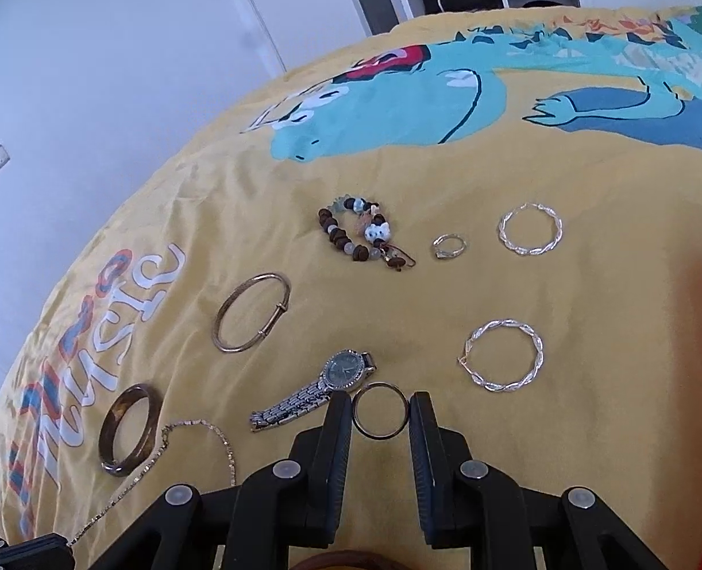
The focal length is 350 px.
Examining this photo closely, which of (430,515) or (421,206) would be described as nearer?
(430,515)

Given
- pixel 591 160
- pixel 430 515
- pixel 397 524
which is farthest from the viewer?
pixel 591 160

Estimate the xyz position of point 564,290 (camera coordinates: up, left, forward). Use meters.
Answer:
(-0.001, -0.109, 0.157)

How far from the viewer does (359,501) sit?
0.432ft

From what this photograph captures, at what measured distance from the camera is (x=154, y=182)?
27.75 inches

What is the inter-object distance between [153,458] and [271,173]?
308mm

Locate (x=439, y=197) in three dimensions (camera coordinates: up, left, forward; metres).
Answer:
(0.063, -0.062, 0.241)

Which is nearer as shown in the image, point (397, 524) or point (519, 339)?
point (397, 524)

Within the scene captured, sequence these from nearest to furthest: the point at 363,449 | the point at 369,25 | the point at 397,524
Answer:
the point at 397,524 < the point at 363,449 < the point at 369,25

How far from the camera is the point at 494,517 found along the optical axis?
56 millimetres

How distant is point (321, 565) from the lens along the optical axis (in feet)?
0.361

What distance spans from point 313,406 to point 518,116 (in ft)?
0.987

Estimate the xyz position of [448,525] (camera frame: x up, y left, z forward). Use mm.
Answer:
(-50, -20, 60)

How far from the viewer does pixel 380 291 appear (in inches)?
8.18

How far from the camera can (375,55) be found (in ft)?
2.221

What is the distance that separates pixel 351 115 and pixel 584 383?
40.5 cm

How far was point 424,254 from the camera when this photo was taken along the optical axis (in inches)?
8.39

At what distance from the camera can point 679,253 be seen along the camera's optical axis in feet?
0.431

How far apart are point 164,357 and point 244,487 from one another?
216 mm

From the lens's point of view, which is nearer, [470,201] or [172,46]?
[470,201]

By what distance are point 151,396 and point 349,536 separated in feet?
0.584

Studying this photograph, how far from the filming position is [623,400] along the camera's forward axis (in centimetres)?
10.9

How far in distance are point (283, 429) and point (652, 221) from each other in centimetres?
24.4
